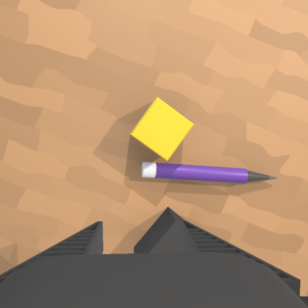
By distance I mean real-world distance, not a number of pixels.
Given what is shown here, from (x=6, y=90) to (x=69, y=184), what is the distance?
0.089m

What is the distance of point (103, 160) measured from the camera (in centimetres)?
21.5

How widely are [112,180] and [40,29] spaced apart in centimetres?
13.1

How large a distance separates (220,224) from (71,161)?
0.139 metres

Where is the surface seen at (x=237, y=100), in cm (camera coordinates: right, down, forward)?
(7.0, -4.5, 22.1)

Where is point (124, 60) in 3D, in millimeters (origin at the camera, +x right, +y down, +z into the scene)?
(-23, -75, 208)

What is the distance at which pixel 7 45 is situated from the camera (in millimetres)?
199

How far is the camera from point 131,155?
21.7cm

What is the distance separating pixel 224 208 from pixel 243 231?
2.8cm

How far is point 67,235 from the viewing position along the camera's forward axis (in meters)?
0.219

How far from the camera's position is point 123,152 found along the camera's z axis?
216 mm

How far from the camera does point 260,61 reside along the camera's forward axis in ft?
0.720

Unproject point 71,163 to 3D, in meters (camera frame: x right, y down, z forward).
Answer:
(-0.068, 0.008, 0.213)

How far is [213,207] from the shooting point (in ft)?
0.751

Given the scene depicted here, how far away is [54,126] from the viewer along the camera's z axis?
208mm

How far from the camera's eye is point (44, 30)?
200 mm
